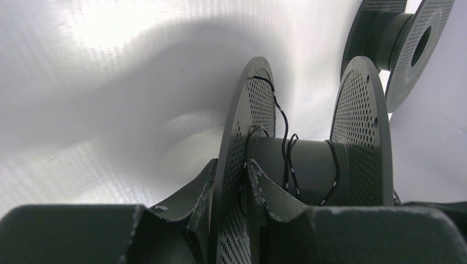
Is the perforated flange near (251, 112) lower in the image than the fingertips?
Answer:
No.
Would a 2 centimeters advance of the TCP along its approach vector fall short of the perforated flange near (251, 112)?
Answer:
Yes.
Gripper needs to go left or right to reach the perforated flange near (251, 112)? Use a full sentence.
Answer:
The lateral correction needed for the perforated flange near (251, 112) is to the right.
